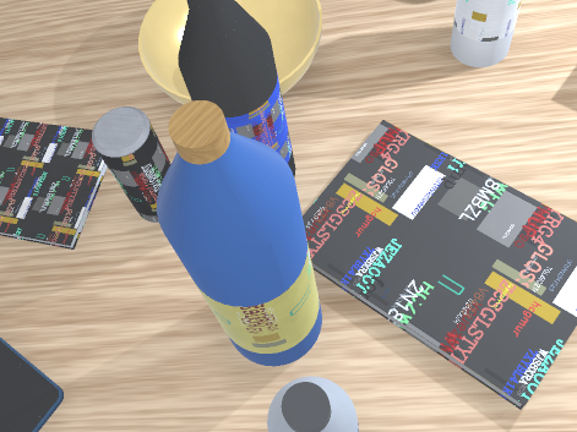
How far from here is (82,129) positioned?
2.395 feet

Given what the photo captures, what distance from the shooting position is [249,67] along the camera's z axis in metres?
0.505

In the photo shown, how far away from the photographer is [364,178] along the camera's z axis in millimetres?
654

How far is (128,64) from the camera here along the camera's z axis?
2.560 ft

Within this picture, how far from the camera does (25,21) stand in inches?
32.88

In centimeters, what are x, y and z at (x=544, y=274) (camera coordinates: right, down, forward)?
(21.7, 5.0, 59.2)

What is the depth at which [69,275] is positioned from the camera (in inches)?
25.96

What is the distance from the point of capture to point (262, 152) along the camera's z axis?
392 mm

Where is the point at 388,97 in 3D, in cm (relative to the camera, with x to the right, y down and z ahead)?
(10.5, -12.6, 71.5)

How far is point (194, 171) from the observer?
0.357m

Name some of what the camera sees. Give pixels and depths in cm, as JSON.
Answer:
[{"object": "bottle", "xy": [240, 235], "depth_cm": 38.2}, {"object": "book", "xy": [14, 180], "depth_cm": 70.8}]

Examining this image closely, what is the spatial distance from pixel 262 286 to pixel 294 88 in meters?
0.354
